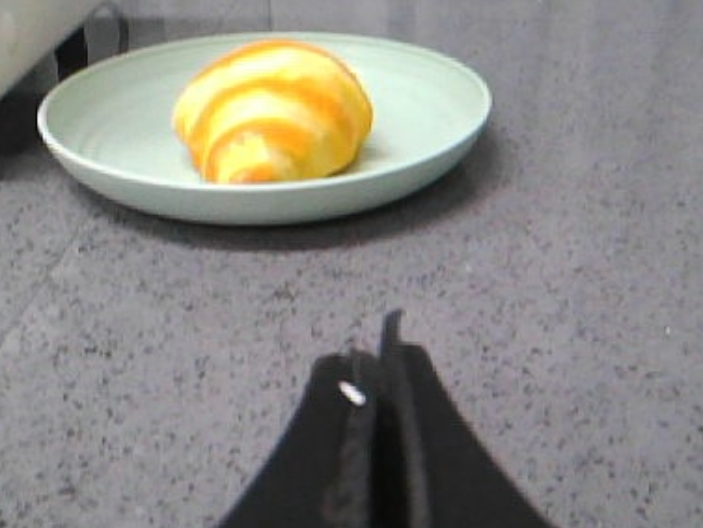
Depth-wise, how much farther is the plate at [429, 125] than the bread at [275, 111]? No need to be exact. about 8 cm
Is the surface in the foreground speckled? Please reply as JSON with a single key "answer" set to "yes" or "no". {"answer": "yes"}
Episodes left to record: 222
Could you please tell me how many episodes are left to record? 222 episodes
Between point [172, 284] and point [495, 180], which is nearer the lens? point [172, 284]
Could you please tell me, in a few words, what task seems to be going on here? Reaching towards a croissant
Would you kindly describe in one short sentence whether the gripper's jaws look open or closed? The gripper's jaws look closed.
